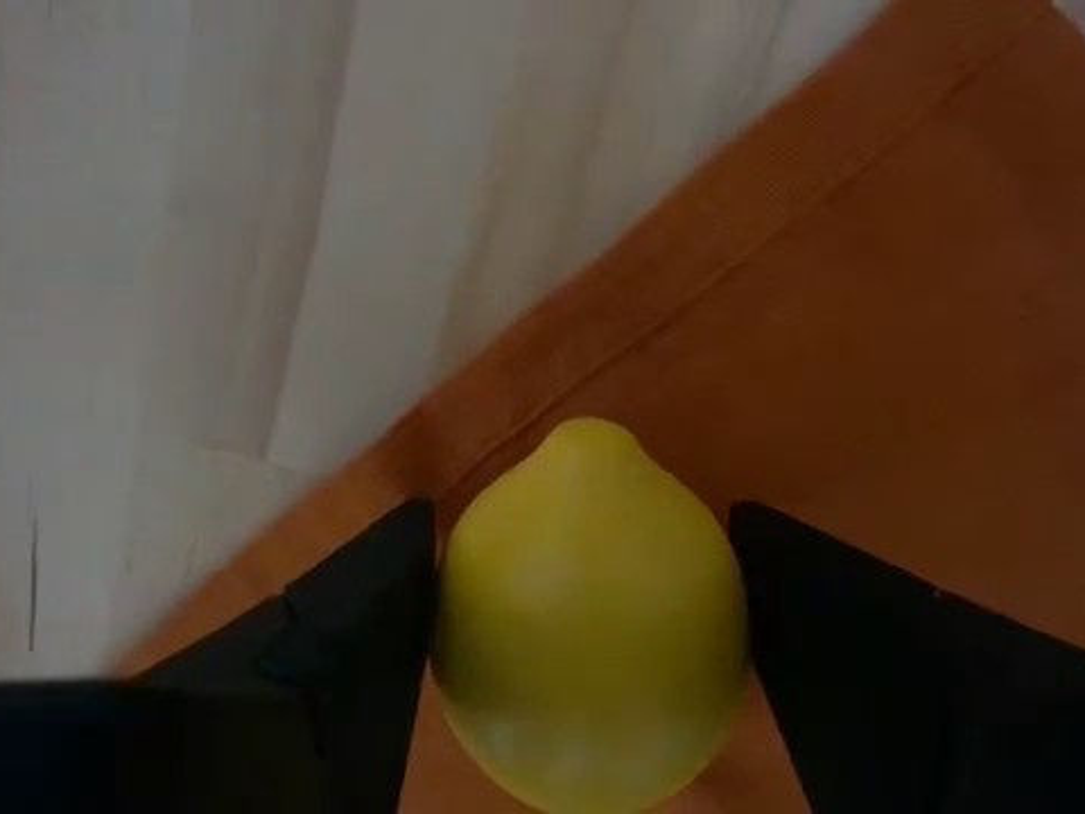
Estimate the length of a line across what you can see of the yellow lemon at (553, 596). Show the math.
Real size ~ 4.5 cm
Edge pixels: (465, 508), (713, 756)
Size in pixels = sqrt((713 - 465)**2 + (756 - 508)**2) = 351 px
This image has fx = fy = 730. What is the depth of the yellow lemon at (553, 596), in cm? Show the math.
Depth = focal length * real size / size in pixels = 730 * 4.5 / 351 = 9.4 cm
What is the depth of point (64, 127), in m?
0.110
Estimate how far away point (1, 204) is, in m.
0.115
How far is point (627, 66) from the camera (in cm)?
10.0
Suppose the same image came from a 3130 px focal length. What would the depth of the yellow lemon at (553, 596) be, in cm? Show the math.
Depth = focal length * real size / size in pixels = 3130 * 4.5 / 351 = 40.1 cm
